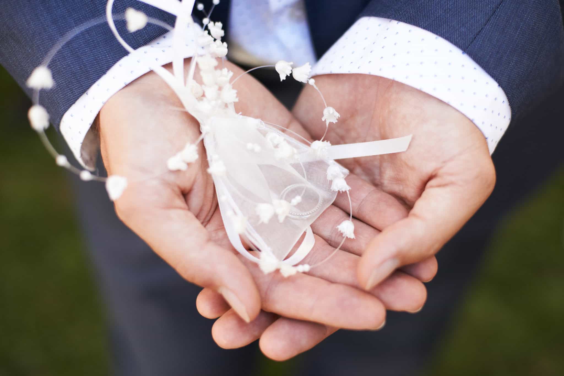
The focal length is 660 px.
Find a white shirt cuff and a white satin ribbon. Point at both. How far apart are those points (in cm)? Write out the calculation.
White shirt cuff: pixel (422, 69), depth ≈ 33.4 cm
White satin ribbon: pixel (369, 148), depth ≈ 34.7 cm
Offset in the image plane ≈ 4.7 cm
Depth offset = 34.7 - 33.4 = 1.3 cm
Total distance = √(offset in the image plane² + depth offset²) = √(4.7² + 1.3²) = 4.9 cm
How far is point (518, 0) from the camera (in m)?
0.335
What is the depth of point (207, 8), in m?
0.374
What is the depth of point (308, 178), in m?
0.357
